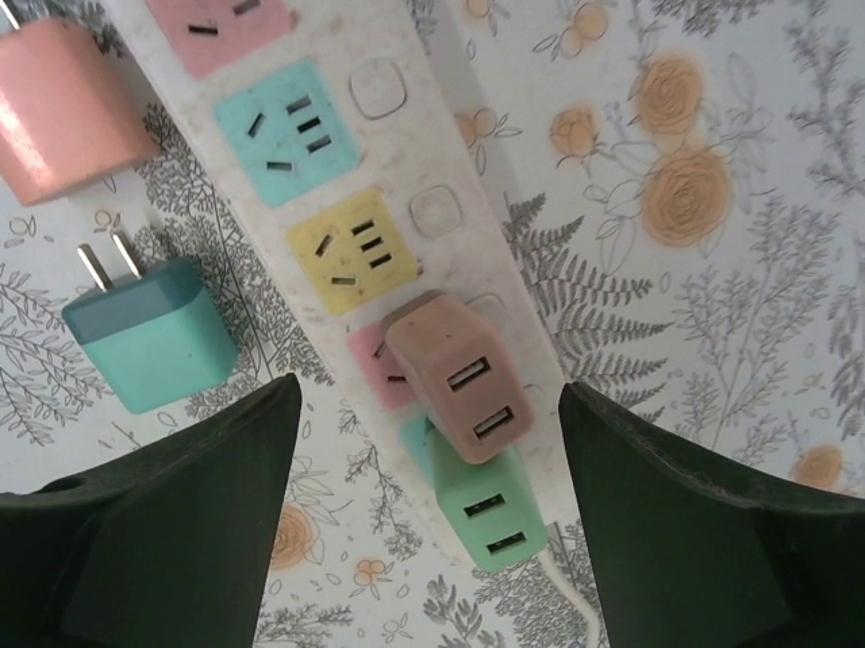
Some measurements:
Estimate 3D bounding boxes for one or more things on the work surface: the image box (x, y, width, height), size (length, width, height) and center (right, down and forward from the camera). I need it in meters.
- teal plug adapter: [62, 234, 176, 179], [0.059, 0.043, 0.027], [-0.101, -0.004, 0.192] m

